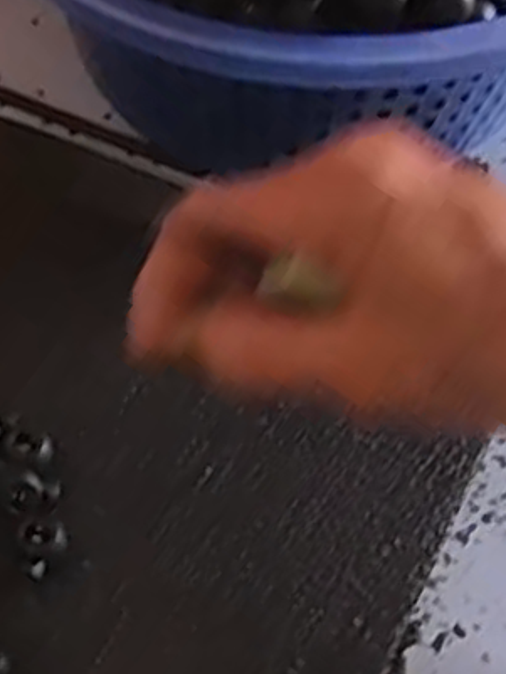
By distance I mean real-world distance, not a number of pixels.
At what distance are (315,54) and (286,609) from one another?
177mm

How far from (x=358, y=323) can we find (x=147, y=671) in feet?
0.461

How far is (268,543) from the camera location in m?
0.326

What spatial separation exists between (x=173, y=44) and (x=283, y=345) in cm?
14.0

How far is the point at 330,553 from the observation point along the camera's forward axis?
32.5 centimetres

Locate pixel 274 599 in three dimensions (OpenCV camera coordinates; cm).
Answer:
(0.7, 8.5, 31.4)

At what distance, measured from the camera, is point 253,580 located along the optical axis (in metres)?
0.317

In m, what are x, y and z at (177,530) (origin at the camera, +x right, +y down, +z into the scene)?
(-0.025, 0.065, 0.326)

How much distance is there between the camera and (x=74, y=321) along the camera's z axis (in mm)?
464

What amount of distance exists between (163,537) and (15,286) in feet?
0.603

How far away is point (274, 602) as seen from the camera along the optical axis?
1.027ft

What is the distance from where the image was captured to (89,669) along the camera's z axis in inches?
11.66

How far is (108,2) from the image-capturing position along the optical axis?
13.30 inches

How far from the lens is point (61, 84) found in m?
0.463

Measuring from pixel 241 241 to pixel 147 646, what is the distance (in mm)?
137

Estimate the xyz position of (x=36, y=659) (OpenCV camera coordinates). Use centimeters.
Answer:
(-6.8, 10.1, 29.5)

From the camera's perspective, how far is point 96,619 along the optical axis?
1.001ft

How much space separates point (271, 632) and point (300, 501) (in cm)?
4.7
